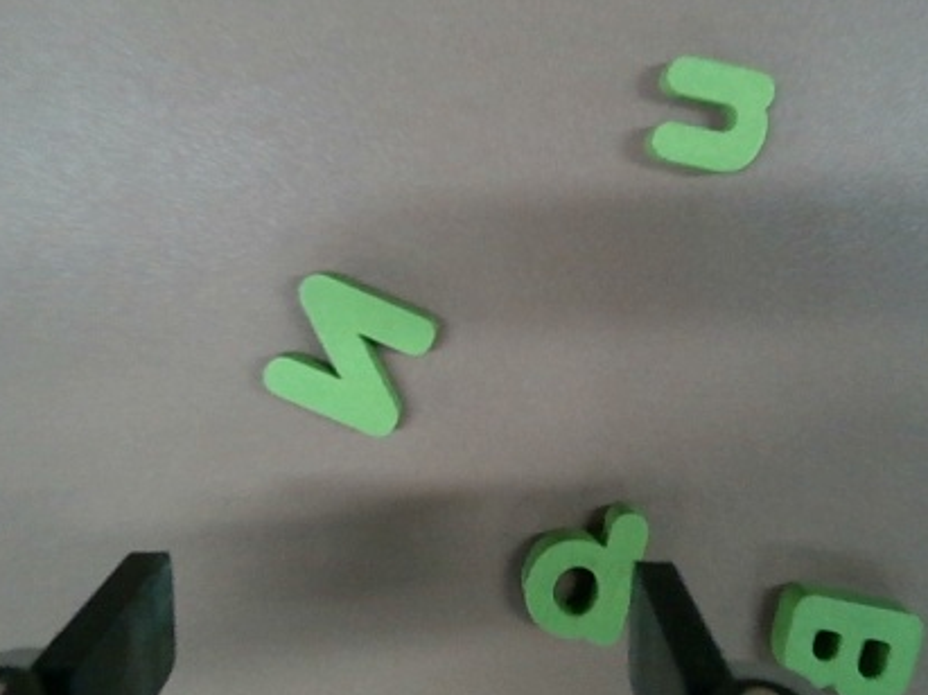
Looking from the camera, on which side of the small green foam letter located at [852, 644] would you find the green Z-shaped letter located at [351, 389], left or right?
Left.
If the robot clears objects from right to left in the image, which does it pick first, the small green foam letter located at [852, 644] or the green Z-shaped letter located at [351, 389]?
The small green foam letter.
If detections are sorted by top-left-origin y in ascending order, which comes first, the green Z-shaped letter located at [351, 389] or the small green foam letter located at [852, 644]?
The green Z-shaped letter.
